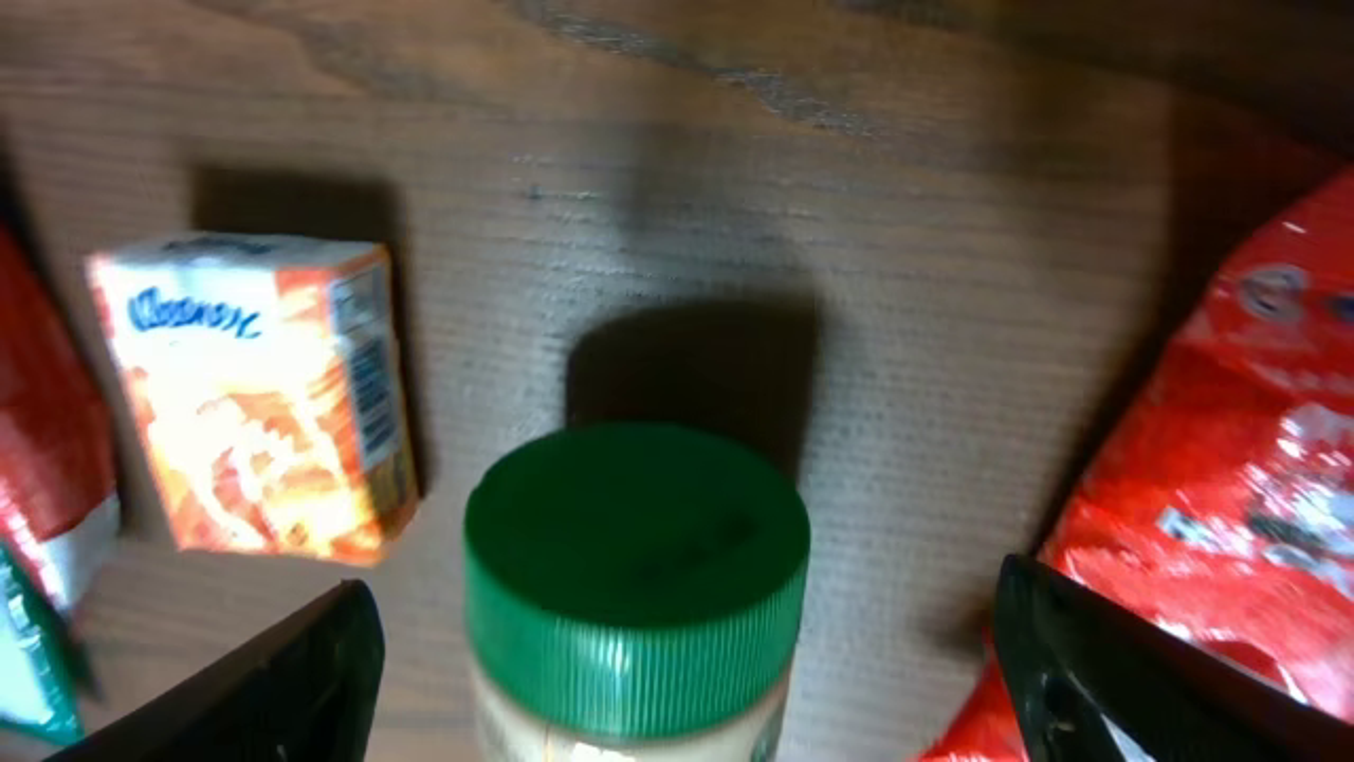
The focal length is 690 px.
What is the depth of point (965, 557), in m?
0.16
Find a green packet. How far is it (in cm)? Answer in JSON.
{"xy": [34, 665], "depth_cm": 22.4}
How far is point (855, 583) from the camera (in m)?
0.17
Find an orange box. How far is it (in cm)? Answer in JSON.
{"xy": [246, 320], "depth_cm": 13.4}
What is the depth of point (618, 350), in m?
0.16
